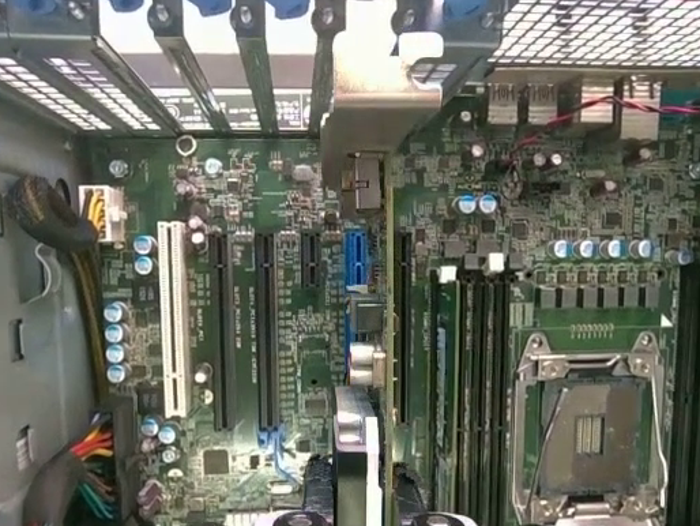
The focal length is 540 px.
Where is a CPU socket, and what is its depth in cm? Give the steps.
Pixel: (589, 463)
Edge pixels: (511, 436), (660, 434)
Size in pixels = sqrt((660 - 511)**2 + (436 - 434)**2) = 149 px
Actual size ~ 7.7 cm
Distance = focal length * actual size / size in pixels = 540 * 7.7 / 149 = 27.9 cm
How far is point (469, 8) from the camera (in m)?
0.13
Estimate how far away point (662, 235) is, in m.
0.26
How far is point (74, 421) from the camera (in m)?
0.23
